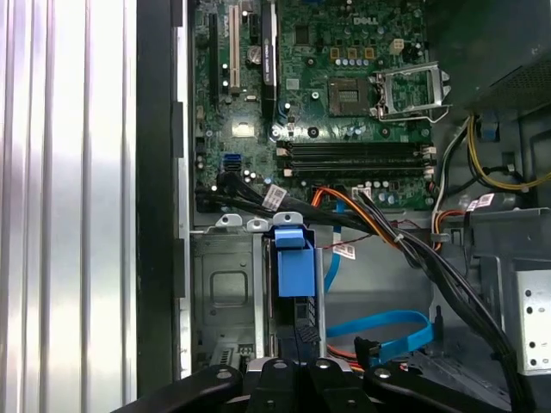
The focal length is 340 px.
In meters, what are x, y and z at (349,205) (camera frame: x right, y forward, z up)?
(0.066, 0.300, 0.006)

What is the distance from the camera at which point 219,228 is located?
198mm

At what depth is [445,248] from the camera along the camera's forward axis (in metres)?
0.32

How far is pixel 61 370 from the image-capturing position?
13.13 inches

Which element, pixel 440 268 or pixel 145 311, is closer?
pixel 145 311

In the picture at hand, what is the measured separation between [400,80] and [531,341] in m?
0.27

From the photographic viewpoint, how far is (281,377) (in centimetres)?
10.8

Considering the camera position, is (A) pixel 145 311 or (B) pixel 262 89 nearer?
(A) pixel 145 311

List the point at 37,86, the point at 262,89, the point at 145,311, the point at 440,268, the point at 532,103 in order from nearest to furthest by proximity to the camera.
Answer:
the point at 145,311, the point at 440,268, the point at 262,89, the point at 532,103, the point at 37,86

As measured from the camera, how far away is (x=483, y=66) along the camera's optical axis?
28.3 cm

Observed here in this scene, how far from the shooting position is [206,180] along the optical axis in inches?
13.33

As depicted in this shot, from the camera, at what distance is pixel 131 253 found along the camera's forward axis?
1.139 feet

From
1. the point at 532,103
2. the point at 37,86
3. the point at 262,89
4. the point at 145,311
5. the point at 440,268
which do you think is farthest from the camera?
the point at 37,86

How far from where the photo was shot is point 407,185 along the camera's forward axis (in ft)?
1.15

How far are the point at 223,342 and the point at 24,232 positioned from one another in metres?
0.23

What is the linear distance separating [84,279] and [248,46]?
0.29m

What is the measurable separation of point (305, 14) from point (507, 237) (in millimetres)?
289

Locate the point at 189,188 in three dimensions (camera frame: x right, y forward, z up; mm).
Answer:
(-48, 194, 13)

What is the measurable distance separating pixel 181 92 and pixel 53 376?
316mm

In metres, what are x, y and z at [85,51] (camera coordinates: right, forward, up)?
(-0.203, 0.363, 0.173)

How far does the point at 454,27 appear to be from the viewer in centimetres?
32.3

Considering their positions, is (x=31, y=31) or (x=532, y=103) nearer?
(x=532, y=103)

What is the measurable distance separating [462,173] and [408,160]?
71 mm
